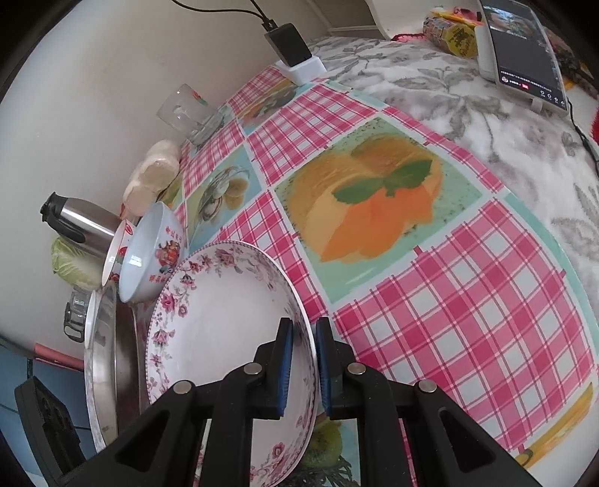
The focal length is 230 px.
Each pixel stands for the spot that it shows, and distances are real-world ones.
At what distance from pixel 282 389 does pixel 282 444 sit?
7.0cm

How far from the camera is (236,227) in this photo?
201 millimetres

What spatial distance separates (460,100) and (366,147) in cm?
10.4

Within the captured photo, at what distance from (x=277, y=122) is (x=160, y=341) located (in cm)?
26.9

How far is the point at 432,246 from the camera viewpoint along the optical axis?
0.361 ft

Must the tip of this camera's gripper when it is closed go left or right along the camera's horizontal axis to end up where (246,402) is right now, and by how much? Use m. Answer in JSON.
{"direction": "left", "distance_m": 0.019}

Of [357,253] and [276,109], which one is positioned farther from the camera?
[276,109]

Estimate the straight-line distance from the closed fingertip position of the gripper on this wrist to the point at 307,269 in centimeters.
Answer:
3.8

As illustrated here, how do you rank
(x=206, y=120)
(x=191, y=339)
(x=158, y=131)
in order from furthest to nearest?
(x=158, y=131)
(x=206, y=120)
(x=191, y=339)

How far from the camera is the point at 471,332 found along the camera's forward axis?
3.33 inches

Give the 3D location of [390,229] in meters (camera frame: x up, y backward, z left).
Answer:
(0.020, -0.126, -0.050)

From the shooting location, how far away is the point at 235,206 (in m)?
0.214

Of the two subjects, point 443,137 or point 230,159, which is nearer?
point 443,137

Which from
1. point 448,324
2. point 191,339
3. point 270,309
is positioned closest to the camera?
point 448,324

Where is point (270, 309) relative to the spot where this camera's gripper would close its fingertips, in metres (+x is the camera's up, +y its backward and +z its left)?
(0.008, -0.013, 0.022)

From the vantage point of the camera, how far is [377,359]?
10.5 centimetres

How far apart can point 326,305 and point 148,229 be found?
0.237 metres

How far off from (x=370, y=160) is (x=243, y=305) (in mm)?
138

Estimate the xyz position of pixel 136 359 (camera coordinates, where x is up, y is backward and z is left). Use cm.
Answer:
(-9.6, -17.1, 16.8)

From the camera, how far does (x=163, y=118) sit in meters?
0.307

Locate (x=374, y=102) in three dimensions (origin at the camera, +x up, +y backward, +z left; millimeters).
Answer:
(152, -170, -67)

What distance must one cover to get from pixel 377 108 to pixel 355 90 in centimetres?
5.4

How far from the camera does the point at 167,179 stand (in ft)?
1.188

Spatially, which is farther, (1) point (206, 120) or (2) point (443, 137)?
(1) point (206, 120)

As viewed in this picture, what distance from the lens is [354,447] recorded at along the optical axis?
0.091 metres

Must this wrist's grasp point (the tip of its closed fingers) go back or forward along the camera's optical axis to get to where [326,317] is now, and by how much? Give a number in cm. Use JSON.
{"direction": "back", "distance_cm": 1.8}

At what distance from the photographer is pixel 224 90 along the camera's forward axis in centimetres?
42.4
